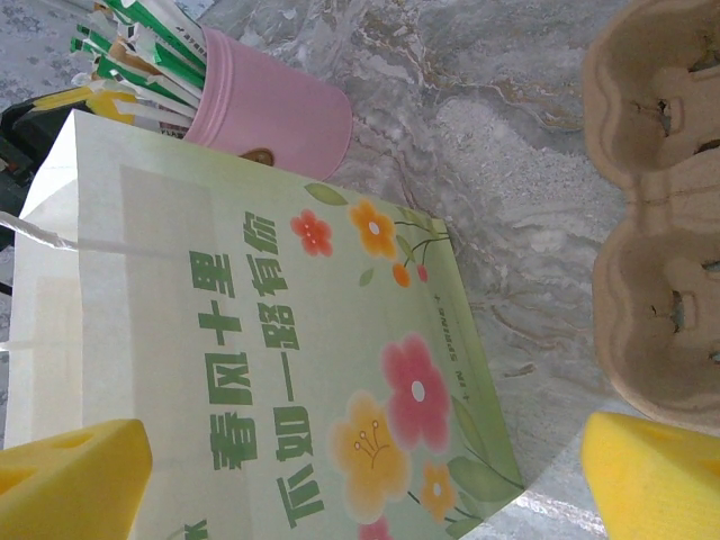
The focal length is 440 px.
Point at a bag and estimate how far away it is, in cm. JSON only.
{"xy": [276, 317], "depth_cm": 19.8}
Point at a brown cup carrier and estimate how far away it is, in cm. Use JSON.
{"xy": [650, 70], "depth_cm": 24.1}
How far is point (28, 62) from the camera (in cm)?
68.3
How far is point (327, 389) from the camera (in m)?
0.20
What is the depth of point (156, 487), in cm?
13.8
